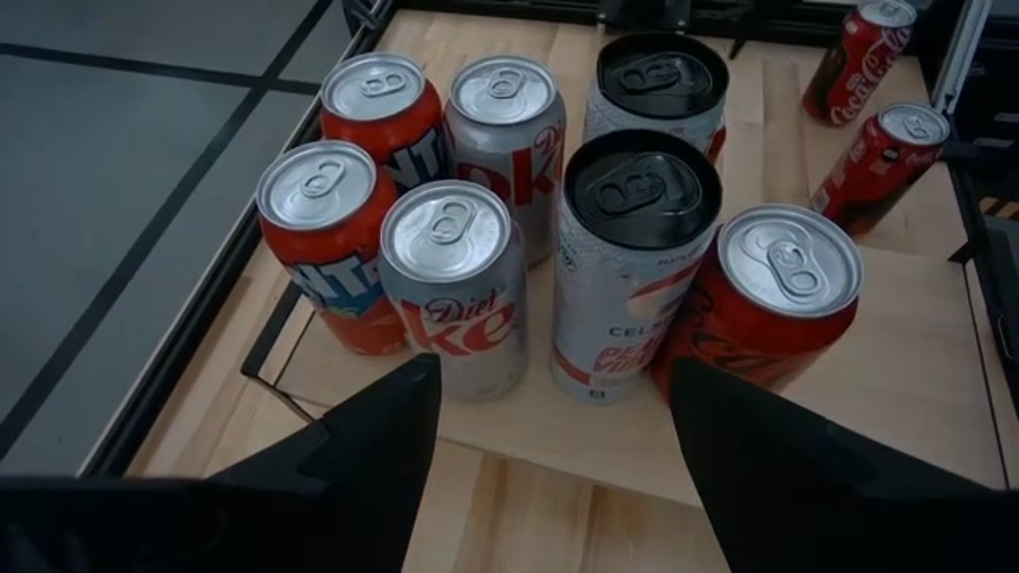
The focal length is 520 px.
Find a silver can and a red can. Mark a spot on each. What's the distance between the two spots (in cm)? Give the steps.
Silver can: at (451, 268), depth ≈ 19.8 cm
Red can: at (857, 61), depth ≈ 53.5 cm
Offset across the image ≈ 45.0 cm
Depth offset = 53.5 − 19.8 = 33.7 cm
Distance = √(offset across the image² + depth offset²) = √(45.0² + 33.7²) = 56.2 cm
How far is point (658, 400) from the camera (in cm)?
29.3
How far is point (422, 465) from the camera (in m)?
0.092
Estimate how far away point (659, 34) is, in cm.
21.9
